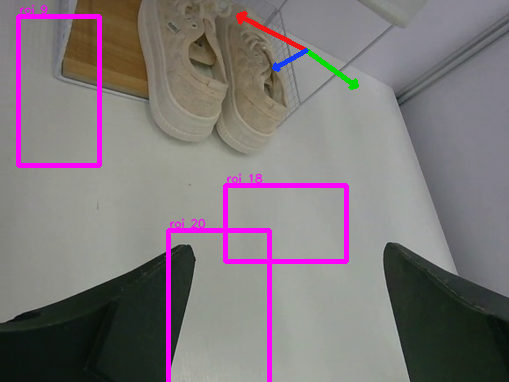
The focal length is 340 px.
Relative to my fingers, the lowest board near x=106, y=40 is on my left.
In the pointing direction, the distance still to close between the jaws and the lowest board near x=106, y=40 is 33.8 cm.
